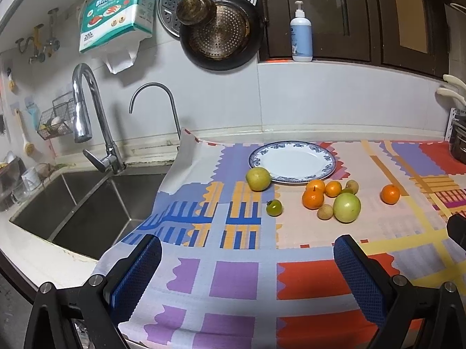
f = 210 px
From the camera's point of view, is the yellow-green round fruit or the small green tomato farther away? the yellow-green round fruit
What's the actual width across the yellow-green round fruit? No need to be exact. about 5 centimetres
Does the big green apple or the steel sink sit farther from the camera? the steel sink
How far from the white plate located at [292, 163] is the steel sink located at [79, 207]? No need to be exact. about 62 centimetres
